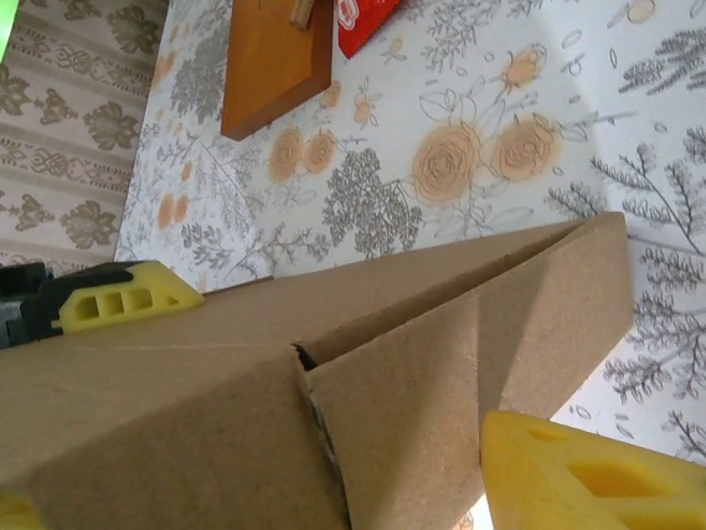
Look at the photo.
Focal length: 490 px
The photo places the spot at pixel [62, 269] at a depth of 64.4 cm.
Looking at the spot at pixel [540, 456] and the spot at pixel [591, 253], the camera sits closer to the spot at pixel [540, 456].
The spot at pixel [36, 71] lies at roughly 59.5 cm from the camera.
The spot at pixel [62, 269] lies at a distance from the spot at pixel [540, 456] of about 71.1 cm.
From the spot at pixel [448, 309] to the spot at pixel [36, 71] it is 70.6 cm.
